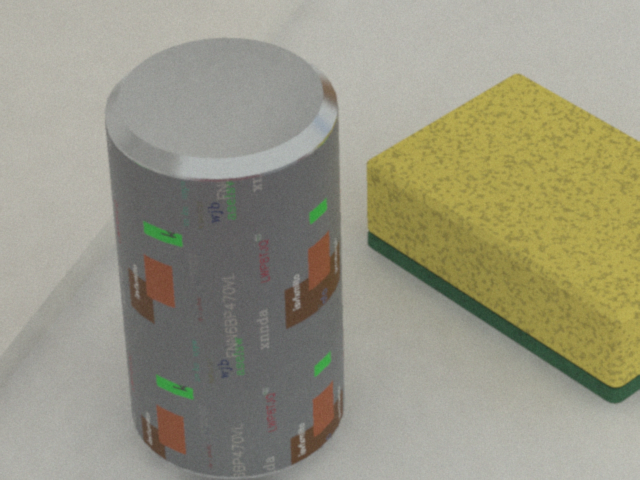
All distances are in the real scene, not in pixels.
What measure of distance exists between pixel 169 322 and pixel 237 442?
47 millimetres

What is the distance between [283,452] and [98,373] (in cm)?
7.8

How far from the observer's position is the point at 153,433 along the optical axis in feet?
2.57

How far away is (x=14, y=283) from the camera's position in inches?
33.13

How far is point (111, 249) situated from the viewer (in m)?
0.87

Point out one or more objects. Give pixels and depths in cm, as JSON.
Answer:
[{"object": "can", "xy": [229, 254], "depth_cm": 72.6}]

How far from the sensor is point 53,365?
829mm

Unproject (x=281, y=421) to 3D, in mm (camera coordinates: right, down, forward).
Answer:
(-11, 54, 770)

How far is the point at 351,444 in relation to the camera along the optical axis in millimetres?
797

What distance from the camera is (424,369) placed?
82.3 cm

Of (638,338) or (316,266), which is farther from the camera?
(638,338)

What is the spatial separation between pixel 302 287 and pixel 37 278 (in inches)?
5.19

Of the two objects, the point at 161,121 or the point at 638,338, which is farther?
the point at 638,338

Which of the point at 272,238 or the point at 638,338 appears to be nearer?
the point at 272,238

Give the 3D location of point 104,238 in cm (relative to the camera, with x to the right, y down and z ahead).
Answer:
(-7.2, -0.1, 86.7)

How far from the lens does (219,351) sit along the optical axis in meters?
0.75

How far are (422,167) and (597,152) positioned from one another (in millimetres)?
58

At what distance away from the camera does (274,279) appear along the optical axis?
28.96 inches
